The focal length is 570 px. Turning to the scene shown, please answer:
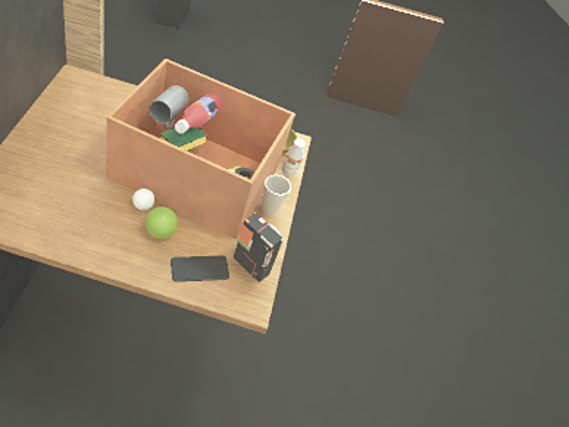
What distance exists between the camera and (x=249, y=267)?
4.651 feet

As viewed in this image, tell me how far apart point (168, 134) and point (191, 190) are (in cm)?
15.9

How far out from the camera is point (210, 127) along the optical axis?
1.65 meters

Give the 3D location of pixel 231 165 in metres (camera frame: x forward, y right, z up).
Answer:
(1.649, -0.156, 0.141)

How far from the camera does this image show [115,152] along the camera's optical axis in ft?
4.69

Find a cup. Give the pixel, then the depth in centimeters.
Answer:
(271, 199), 150.7 centimeters

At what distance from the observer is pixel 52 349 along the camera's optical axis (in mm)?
1931

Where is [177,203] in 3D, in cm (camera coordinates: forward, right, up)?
(148.0, -28.5, 2.5)

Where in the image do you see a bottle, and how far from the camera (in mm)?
(199, 112), 1425 mm

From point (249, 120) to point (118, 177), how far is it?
0.40m

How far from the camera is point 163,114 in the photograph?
5.021ft

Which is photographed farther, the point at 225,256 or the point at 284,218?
the point at 284,218

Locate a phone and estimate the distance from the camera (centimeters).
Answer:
(199,268), 139.4 centimeters

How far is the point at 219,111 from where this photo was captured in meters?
1.60

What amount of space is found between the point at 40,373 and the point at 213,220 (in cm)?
92.3

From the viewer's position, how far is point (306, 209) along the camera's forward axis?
263.3cm

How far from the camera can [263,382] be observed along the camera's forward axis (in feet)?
6.77

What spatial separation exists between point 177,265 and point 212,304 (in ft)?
0.43
